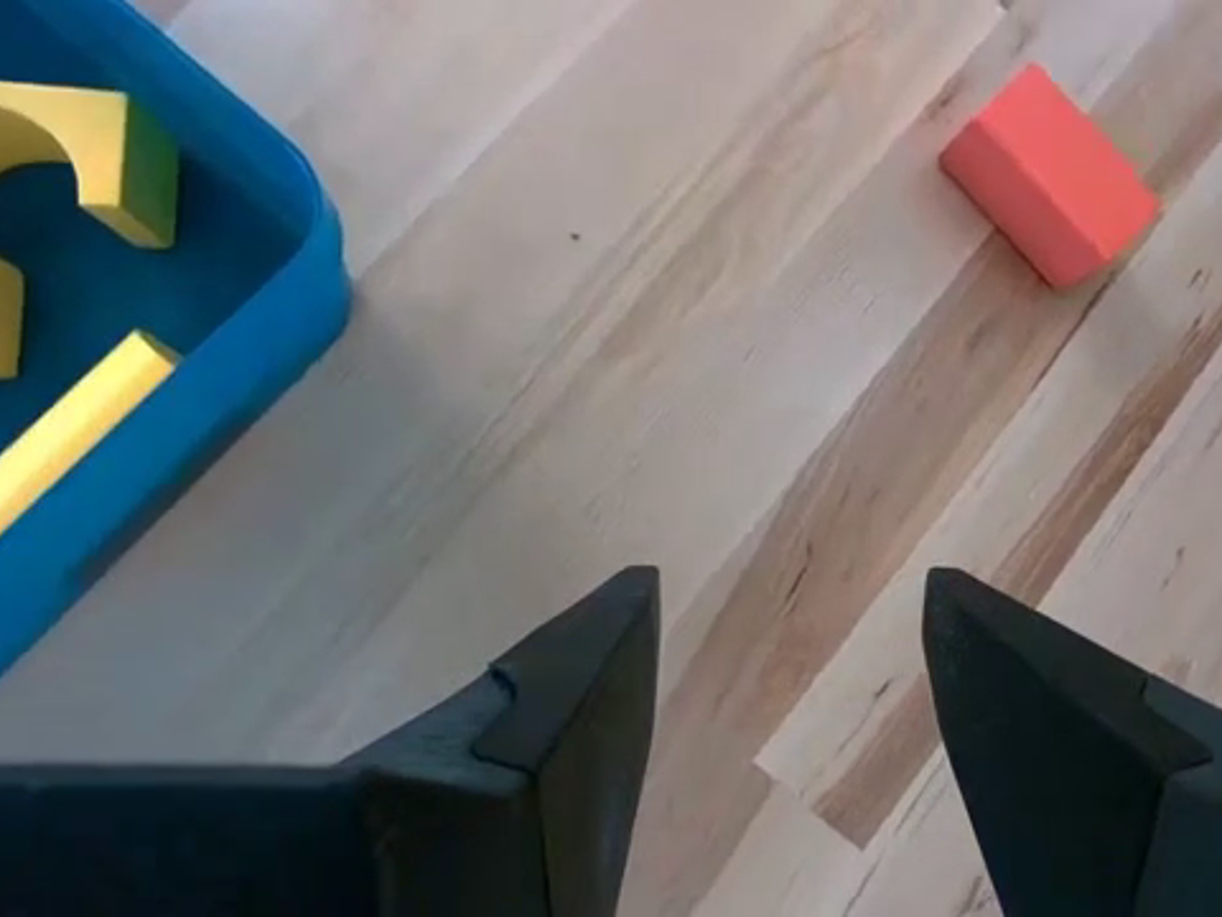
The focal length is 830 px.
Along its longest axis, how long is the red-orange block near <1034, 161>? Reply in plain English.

About 6.0 cm, I think.

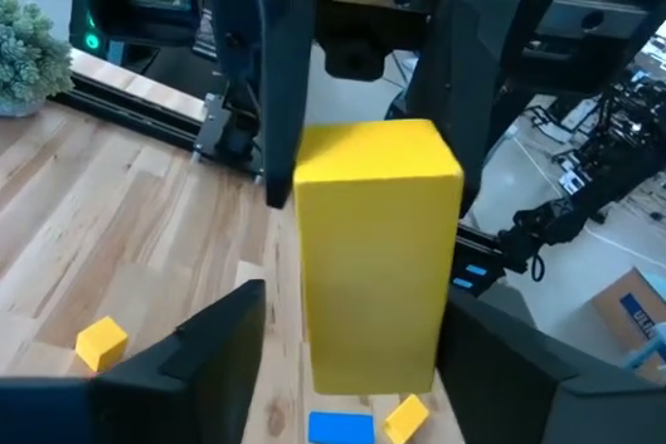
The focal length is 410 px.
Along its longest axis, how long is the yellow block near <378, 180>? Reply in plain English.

About 6.7 cm, I think.

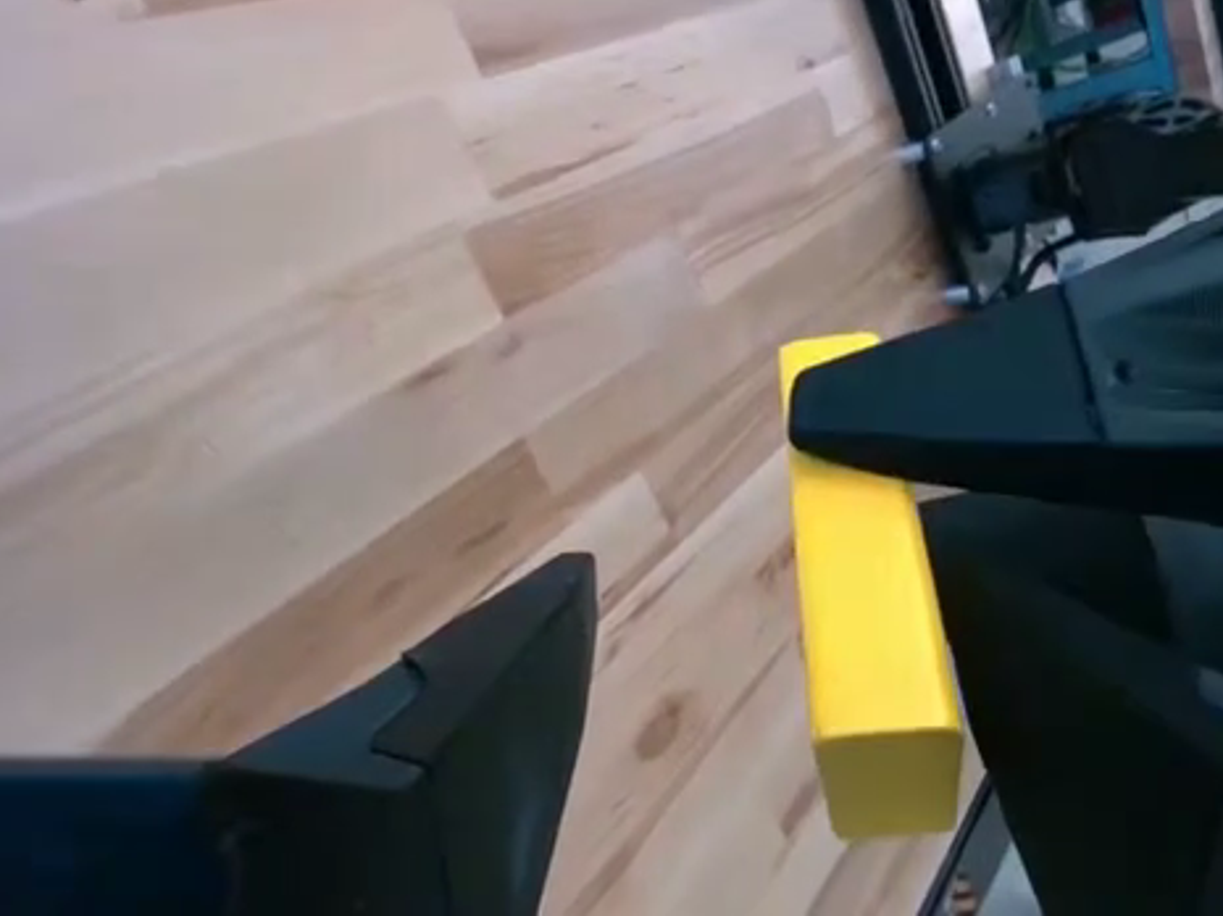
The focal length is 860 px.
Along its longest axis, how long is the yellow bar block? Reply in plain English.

About 4.3 cm, I think.

